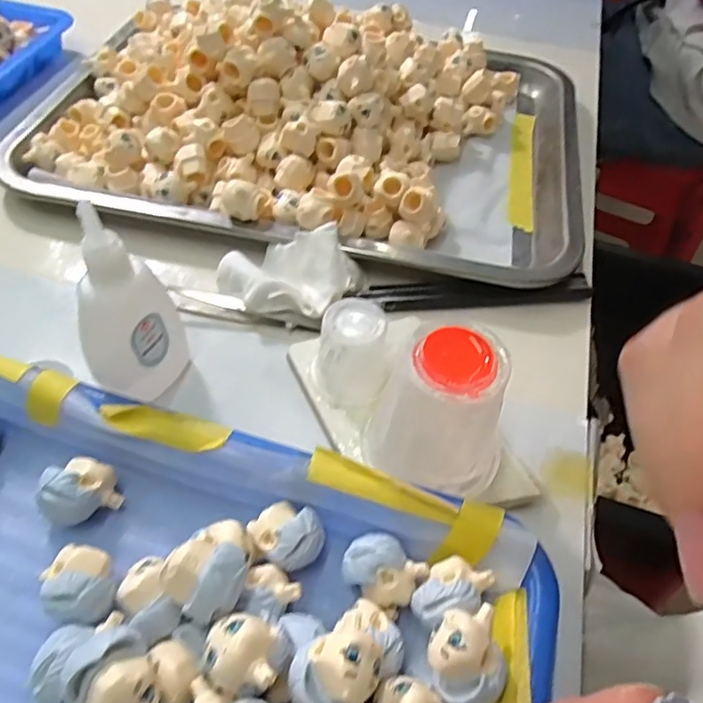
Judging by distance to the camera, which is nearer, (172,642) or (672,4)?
(172,642)

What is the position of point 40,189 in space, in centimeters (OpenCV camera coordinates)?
(-17.8, -9.2, 33.6)

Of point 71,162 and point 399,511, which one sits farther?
point 71,162

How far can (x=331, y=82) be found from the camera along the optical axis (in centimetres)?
35.1

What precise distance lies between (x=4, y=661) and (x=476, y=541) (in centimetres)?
16.7

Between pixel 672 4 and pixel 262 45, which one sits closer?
pixel 262 45

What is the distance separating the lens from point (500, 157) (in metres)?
0.41

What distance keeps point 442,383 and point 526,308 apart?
144mm

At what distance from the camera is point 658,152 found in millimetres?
899

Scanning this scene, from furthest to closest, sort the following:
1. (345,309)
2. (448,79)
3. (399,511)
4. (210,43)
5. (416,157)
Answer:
(448,79)
(416,157)
(210,43)
(345,309)
(399,511)

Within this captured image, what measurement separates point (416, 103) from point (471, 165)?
57mm

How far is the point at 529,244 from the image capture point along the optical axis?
0.36 m

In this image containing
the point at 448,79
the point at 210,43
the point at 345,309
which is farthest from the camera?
the point at 448,79

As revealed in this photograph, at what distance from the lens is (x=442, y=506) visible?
21.5 cm

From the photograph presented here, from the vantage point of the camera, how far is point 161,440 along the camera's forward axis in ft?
0.75

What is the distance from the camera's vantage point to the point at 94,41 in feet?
2.13

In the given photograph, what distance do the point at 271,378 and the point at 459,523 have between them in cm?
11.8

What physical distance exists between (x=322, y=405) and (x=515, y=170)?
23.6 cm

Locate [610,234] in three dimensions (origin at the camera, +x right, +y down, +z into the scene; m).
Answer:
(0.612, -0.276, 1.388)

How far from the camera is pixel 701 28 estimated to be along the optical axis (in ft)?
2.58

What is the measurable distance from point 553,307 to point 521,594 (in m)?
0.17

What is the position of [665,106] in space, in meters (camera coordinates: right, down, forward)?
(0.451, -0.353, 0.846)

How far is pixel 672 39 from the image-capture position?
818 mm
